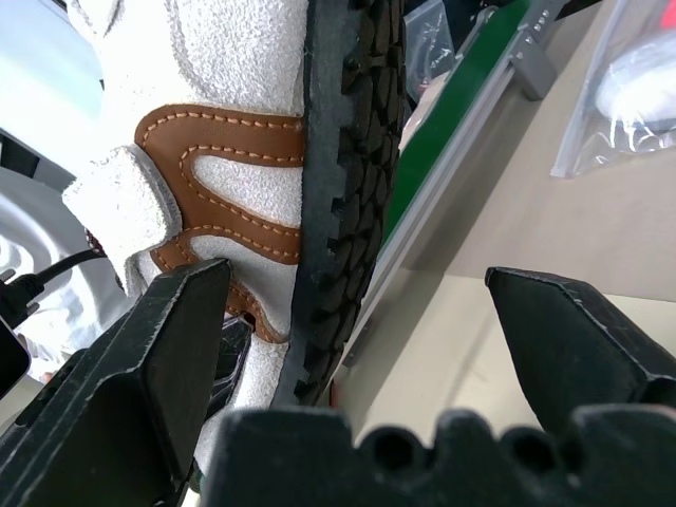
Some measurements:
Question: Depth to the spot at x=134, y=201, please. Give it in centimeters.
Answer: 9.9 cm

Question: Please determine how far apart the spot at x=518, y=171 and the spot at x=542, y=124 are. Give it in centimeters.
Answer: 6.0 cm

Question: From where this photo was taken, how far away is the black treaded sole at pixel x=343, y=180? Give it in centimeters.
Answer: 8.7 cm

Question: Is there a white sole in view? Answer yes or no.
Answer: No

